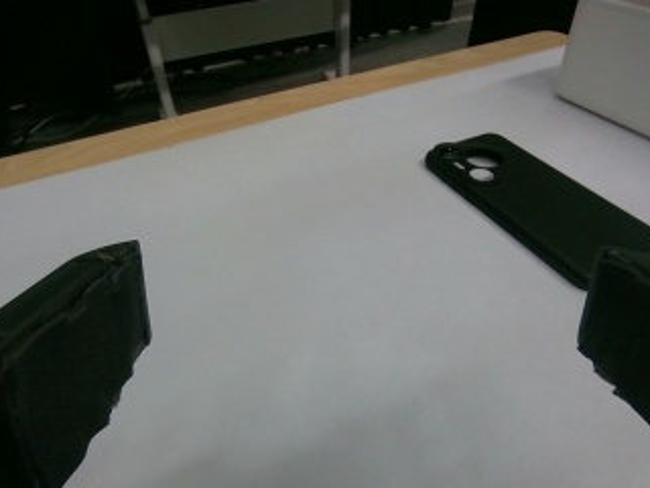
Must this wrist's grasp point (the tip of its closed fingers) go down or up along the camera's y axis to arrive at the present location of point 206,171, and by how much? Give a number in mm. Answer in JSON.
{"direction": "up", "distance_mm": 65}

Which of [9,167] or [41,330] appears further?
[9,167]

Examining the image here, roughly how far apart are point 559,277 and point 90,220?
1.020ft

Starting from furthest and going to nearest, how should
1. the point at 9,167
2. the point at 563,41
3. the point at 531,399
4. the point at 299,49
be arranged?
1. the point at 299,49
2. the point at 563,41
3. the point at 9,167
4. the point at 531,399

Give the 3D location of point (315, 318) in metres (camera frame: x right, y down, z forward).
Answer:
(-0.005, 0.041, 0.244)

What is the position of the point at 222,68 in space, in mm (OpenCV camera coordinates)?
(-495, -848, 2124)

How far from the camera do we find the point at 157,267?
27.4cm

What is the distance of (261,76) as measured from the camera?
2062 mm

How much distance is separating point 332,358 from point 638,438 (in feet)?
0.462

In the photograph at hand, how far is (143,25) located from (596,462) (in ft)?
5.451

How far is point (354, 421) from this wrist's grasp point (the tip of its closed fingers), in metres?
0.114

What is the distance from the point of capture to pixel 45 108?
1.706 meters

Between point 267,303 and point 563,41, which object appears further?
point 563,41

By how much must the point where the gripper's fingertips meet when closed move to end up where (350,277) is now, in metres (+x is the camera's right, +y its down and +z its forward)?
(0.006, 0.013, 0.152)

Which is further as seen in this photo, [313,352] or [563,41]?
[563,41]

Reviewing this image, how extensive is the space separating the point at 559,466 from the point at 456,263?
12.3 centimetres

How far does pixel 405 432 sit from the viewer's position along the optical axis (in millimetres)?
196

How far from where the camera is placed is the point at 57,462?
64 mm

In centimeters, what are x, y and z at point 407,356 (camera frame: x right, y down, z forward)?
(4.2, 5.8, 22.5)

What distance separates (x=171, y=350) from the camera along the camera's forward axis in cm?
22.9

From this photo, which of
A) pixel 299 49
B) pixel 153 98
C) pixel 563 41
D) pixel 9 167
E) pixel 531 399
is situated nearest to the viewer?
pixel 531 399

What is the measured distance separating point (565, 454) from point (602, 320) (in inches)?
5.43

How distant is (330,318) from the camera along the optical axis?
0.244m

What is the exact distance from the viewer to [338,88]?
519mm

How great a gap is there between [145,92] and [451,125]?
5.946 feet

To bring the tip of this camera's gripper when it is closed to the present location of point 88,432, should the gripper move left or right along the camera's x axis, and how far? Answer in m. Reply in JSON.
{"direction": "left", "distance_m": 0.047}

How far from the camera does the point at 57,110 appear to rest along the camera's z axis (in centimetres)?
168.2
